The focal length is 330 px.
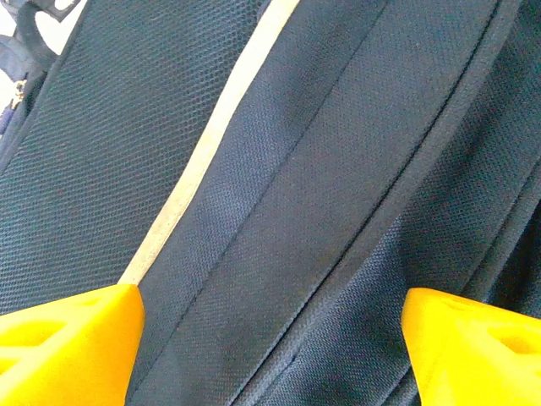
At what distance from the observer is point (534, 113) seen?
0.095 meters

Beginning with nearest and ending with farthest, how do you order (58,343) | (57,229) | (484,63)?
(58,343)
(484,63)
(57,229)

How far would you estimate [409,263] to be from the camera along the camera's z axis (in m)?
0.102

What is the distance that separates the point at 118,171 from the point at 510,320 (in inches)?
5.26

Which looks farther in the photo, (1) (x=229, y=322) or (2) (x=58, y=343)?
(1) (x=229, y=322)

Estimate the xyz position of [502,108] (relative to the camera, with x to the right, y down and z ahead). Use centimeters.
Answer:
(7.1, -2.8, 9.9)

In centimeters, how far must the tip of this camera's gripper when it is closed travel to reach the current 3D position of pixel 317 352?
2.6

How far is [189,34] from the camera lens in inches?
4.78

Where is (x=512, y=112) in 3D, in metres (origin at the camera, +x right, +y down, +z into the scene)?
(0.073, -0.027, 0.098)

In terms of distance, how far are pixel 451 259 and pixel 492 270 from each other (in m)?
0.010

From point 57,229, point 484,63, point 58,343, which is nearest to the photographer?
point 58,343

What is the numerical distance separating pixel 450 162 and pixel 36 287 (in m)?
0.166

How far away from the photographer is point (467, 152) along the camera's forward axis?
100 millimetres

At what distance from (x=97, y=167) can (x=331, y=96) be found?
0.098m

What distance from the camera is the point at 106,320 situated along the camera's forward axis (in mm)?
76

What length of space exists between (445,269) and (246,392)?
0.070 metres

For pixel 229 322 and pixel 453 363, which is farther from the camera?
pixel 229 322

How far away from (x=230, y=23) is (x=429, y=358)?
0.392 ft

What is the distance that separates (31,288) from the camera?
140 millimetres

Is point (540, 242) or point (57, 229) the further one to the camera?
point (57, 229)

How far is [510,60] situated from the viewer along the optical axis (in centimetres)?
9.7

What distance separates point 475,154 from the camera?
10.1 cm

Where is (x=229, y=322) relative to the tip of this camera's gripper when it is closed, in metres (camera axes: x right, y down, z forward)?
(-0.014, 0.009, 0.009)

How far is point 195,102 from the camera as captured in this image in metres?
0.120

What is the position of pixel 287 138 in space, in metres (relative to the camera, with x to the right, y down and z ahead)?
(0.006, -0.020, 0.106)

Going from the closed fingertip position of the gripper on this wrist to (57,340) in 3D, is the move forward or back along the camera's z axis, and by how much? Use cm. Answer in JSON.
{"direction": "back", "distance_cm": 3.2}

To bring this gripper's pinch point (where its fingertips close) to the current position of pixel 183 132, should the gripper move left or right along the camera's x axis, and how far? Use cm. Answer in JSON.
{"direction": "left", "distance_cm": 3.3}
